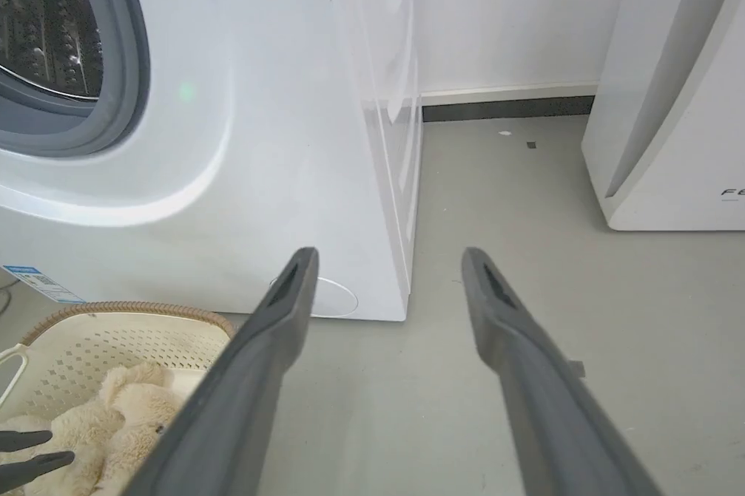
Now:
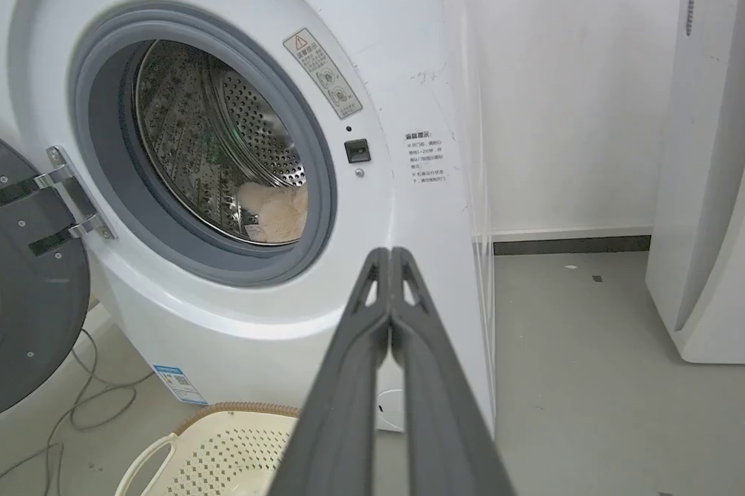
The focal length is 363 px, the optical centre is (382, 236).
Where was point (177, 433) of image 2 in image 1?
[26, 343]
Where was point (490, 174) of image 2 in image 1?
[418, 12]
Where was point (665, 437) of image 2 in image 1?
[580, 307]
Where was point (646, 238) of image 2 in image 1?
[589, 99]
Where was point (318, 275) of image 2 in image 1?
[148, 139]
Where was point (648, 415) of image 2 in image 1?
[566, 285]
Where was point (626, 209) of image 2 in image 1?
[572, 62]
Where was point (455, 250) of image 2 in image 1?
[323, 79]
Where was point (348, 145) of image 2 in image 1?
out of view
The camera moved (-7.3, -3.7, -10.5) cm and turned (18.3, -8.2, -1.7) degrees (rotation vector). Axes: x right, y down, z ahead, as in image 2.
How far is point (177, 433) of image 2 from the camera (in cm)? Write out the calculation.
Match in image 1: (26, 343)
Lens distortion: too large to triangulate
Depth ≈ 51.4 cm
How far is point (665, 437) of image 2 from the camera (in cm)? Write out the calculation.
Match in image 1: (580, 307)
Lens distortion: too large to triangulate
Depth ≈ 50.4 cm
